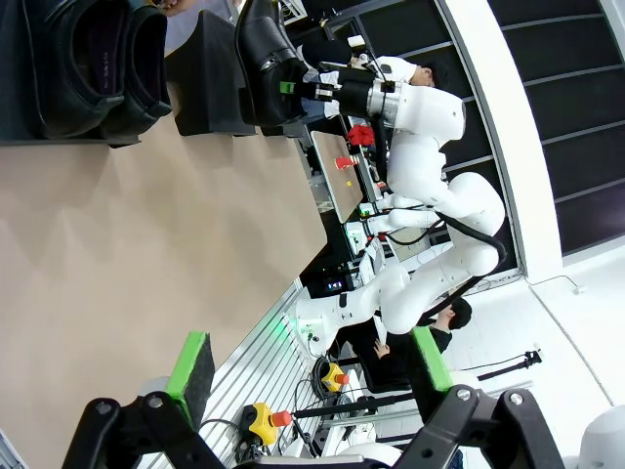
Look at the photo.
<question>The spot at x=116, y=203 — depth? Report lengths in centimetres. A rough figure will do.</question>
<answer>Roughly 42 centimetres from the viewpoint.</answer>
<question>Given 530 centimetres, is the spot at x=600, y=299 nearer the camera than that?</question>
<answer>yep</answer>
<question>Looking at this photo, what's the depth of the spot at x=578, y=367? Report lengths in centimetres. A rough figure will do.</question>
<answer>219 centimetres, roughly.</answer>
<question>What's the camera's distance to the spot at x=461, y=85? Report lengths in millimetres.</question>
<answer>Its depth is about 3840 millimetres.</answer>
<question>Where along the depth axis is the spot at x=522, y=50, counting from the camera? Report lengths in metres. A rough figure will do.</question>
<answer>Approximately 3.23 metres.</answer>
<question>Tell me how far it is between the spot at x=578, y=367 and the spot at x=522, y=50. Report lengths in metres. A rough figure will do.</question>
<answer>Around 3.46 metres, point to point.</answer>
